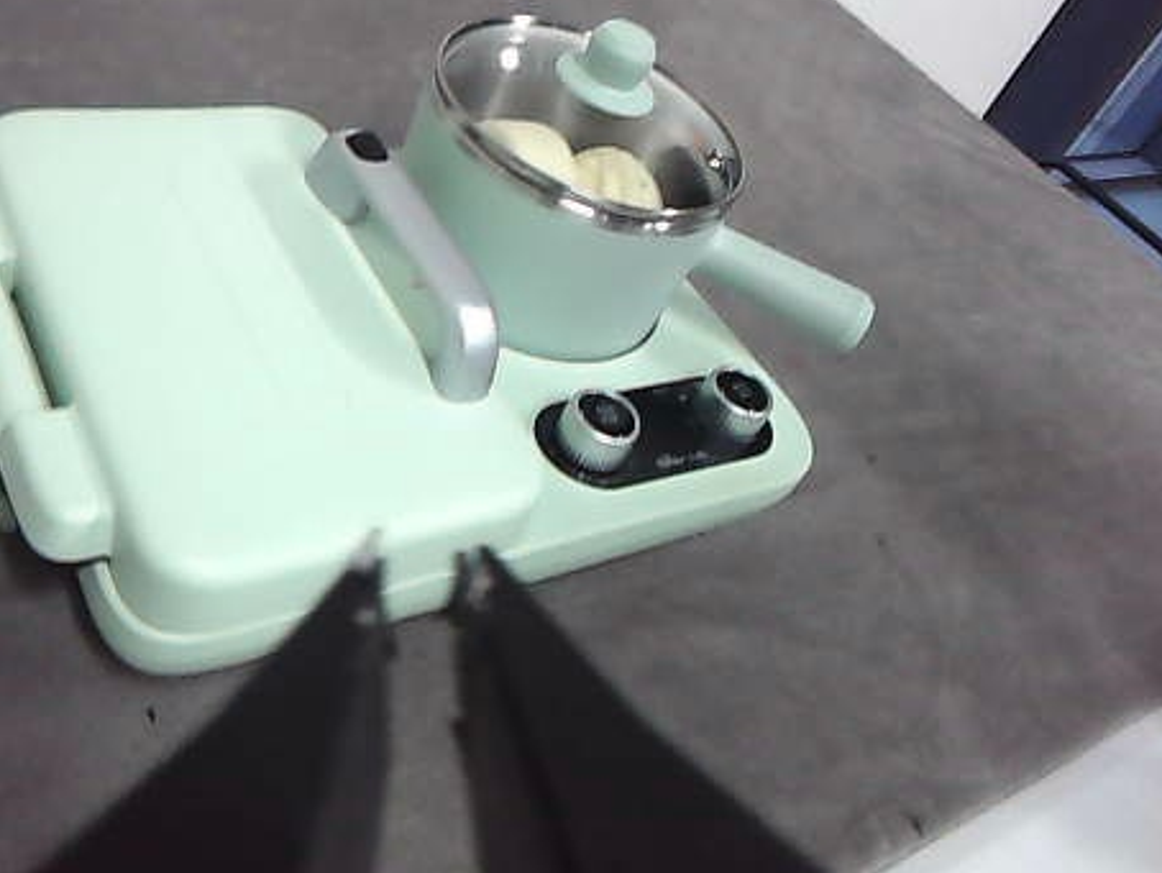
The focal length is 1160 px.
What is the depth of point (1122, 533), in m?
0.680
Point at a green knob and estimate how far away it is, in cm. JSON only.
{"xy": [607, 75], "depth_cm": 51.7}
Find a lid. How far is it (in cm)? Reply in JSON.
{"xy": [574, 113], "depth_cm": 52.9}
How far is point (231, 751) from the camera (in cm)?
8.2
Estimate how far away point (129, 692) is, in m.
0.424
